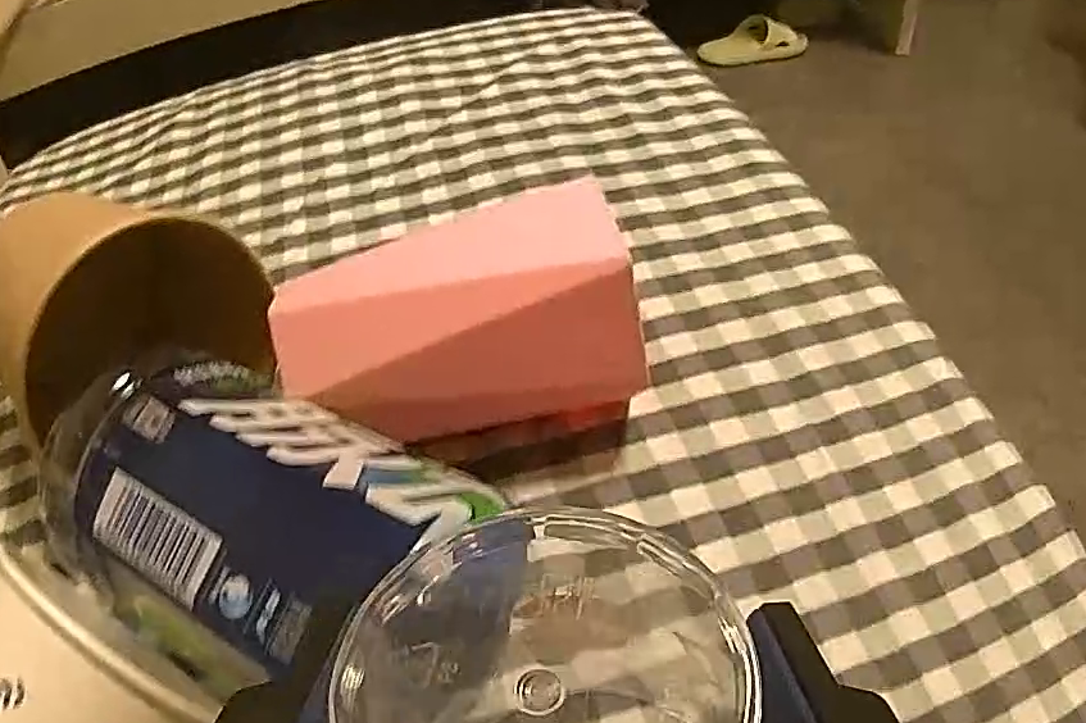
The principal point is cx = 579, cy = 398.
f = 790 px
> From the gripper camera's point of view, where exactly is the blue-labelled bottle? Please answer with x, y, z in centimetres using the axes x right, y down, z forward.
(-5.3, 1.9, 14.4)
